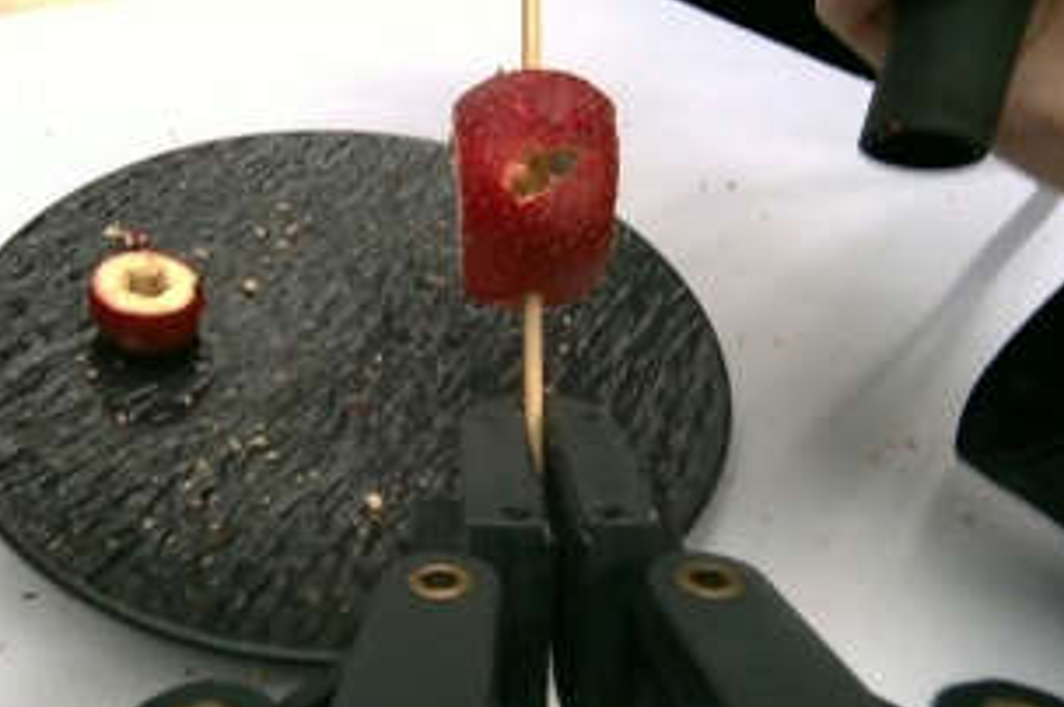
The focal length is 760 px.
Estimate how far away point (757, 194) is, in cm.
33.9
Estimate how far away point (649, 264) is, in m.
0.250
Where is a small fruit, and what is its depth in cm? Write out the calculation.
Pixel: (145, 295)
Opposite edges: (89, 301), (201, 301)
Span in the image = 201 - 89 = 112 px
Real span ≈ 2.8 cm
Distance from the camera = focal length · real span / span in the image = 760 · 2.8 / 112 = 19.0 cm
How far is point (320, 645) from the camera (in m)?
0.146
